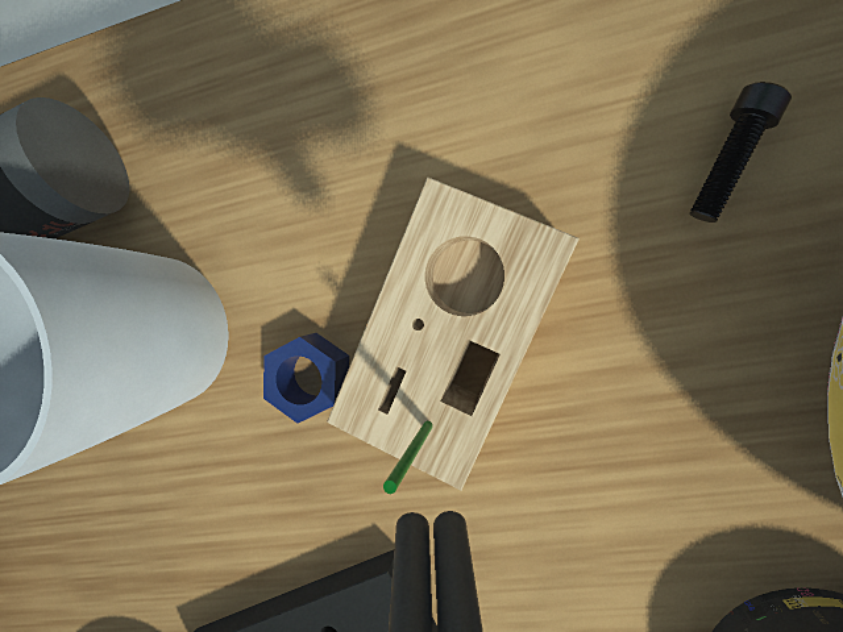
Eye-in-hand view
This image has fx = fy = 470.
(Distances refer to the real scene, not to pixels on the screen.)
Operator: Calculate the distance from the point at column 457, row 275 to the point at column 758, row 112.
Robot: 140 mm.
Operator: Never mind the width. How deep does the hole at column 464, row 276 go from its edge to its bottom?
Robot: 21 mm.
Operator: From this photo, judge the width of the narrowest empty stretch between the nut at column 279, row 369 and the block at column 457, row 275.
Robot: 4 mm.
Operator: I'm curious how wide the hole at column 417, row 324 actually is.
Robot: 5 mm.
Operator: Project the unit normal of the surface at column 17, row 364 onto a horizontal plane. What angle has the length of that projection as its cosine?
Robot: 3°.
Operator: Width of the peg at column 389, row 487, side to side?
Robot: 4 mm.
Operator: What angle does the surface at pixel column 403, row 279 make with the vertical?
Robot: 90°.
